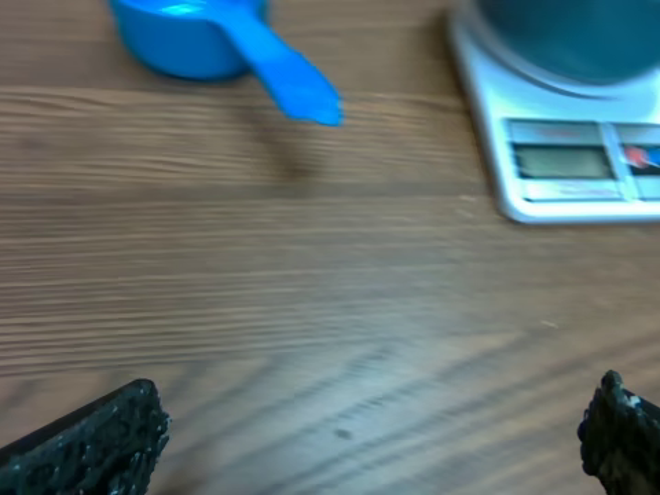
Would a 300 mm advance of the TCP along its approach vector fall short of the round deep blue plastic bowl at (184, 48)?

No.

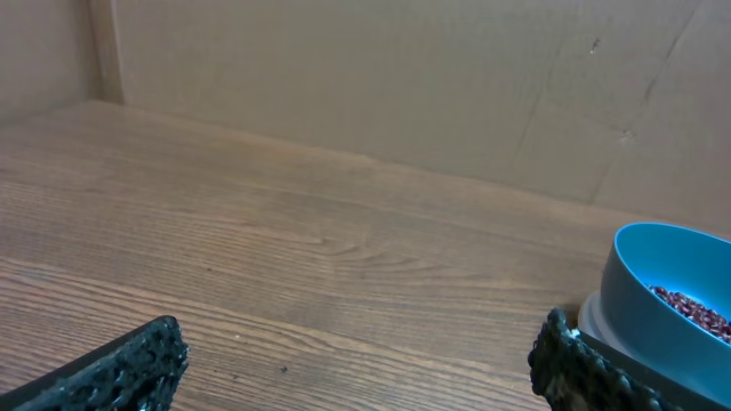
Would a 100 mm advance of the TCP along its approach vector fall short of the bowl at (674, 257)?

Yes.

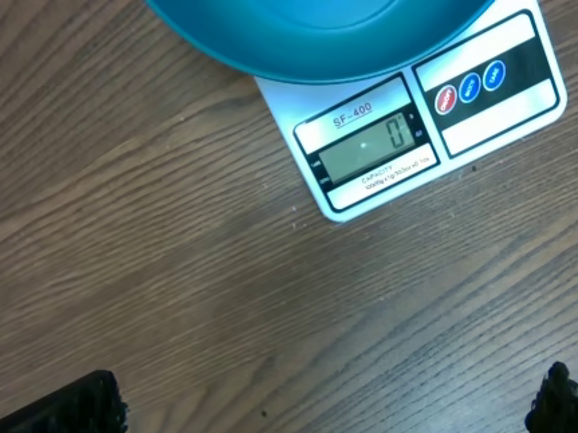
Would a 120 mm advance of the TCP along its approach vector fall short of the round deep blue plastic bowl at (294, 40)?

Yes.

